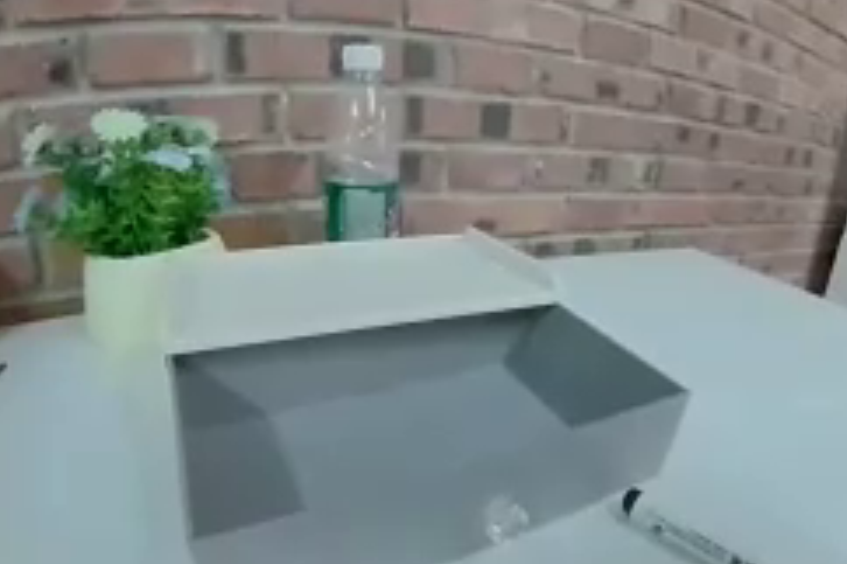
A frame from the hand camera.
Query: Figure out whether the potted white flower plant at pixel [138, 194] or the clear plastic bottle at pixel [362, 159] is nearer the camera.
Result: The potted white flower plant
